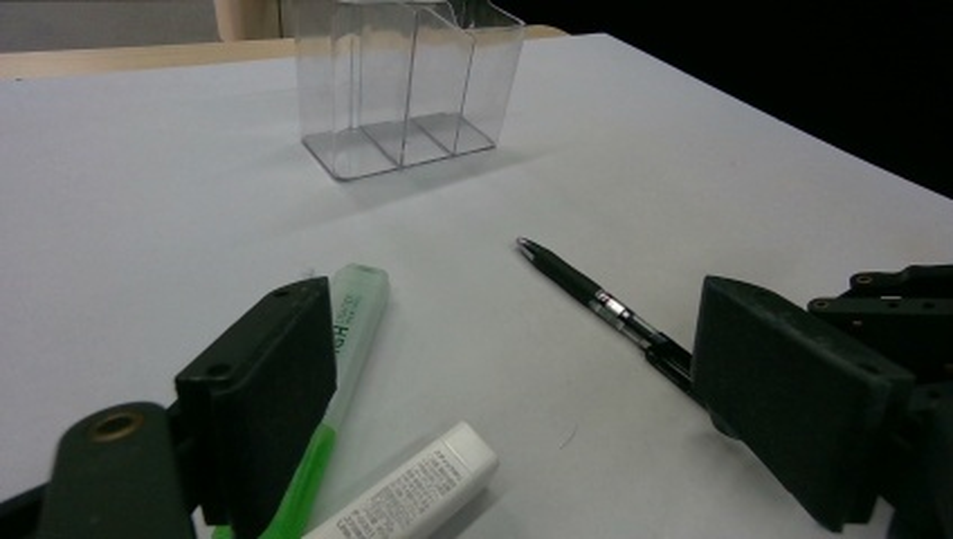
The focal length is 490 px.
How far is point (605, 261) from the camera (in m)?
0.284
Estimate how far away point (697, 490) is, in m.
0.188
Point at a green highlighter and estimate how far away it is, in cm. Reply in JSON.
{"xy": [358, 281], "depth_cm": 21.5}
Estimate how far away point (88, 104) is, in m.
0.302
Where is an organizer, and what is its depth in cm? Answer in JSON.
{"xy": [405, 61], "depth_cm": 26.3}
